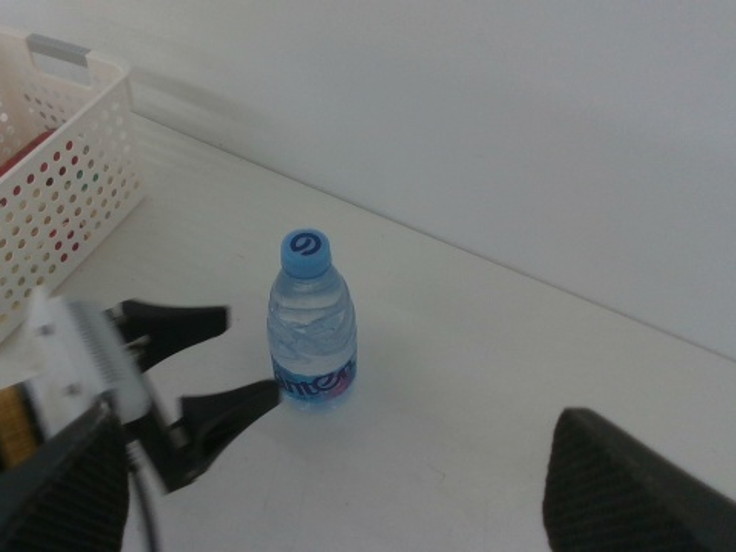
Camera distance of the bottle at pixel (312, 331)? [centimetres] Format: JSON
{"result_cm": 46.8}
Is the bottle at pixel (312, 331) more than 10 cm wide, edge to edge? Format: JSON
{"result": false}
